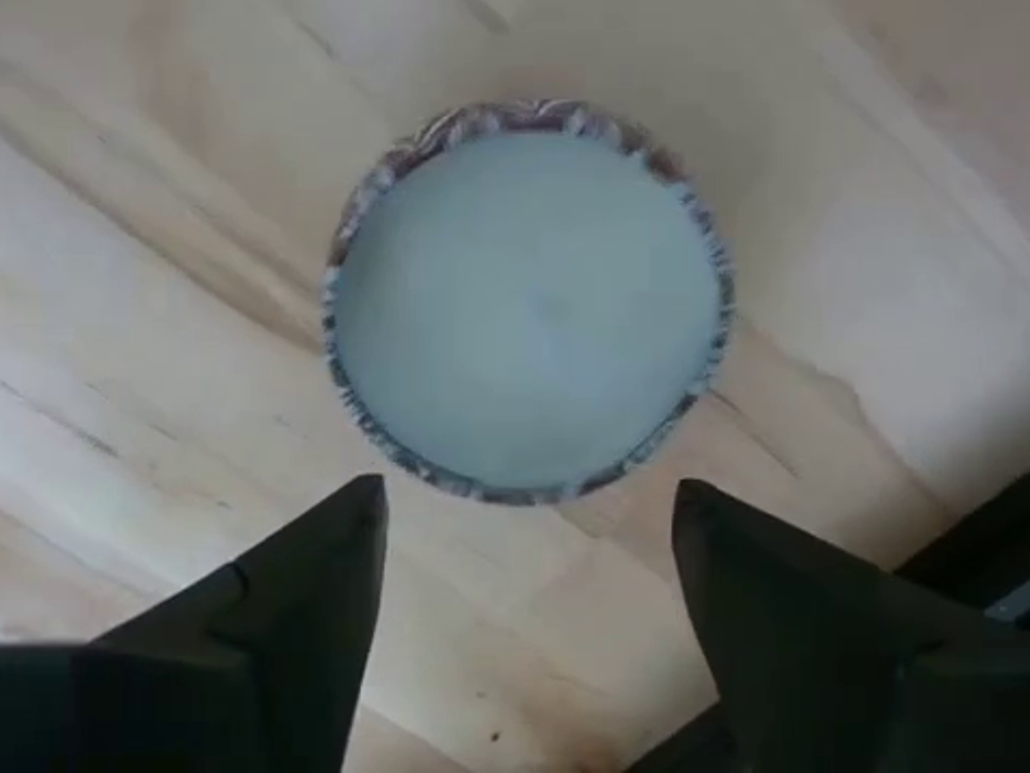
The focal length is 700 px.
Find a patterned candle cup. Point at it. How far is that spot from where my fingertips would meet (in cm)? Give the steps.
Where the fingertips would meet: pixel (531, 507), depth ≈ 10.9 cm
Patterned candle cup: pixel (525, 303), depth ≈ 11.0 cm
Ahead = object depth - fingertip depth = 11.0 - 10.9 = 0.1 cm
Right of the fingertips ≈ -0.1 cm
Down from the fingertips ≈ -3.2 cm
Distance = sqrt(ahead^2 + right^2 + down^2) = sqrt(0.1^2 + (-0.1)^2 + (-3.2)^2) = 3.2 cm
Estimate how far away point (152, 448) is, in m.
0.149
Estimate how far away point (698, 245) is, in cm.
10.6
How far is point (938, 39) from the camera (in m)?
0.116
